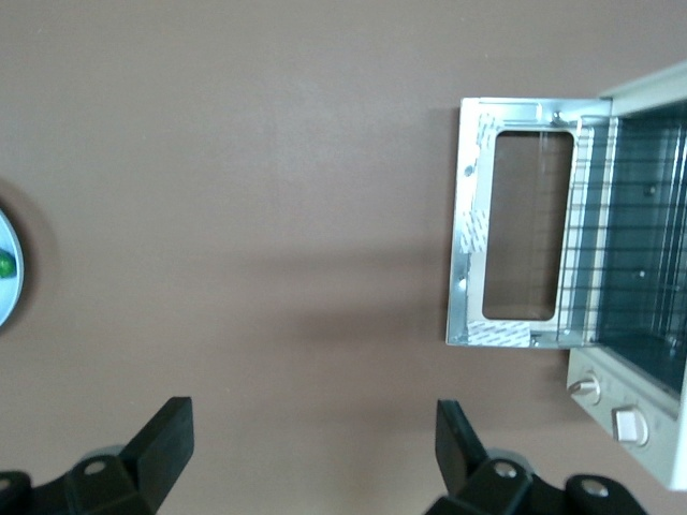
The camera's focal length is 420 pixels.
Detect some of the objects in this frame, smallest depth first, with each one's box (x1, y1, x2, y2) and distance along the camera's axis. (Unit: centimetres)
1. white toaster oven: [447, 63, 687, 489]; 47.3 cm
2. green vegetable: [0, 249, 16, 279]; 50.2 cm
3. white plate: [0, 211, 25, 325]; 51.2 cm

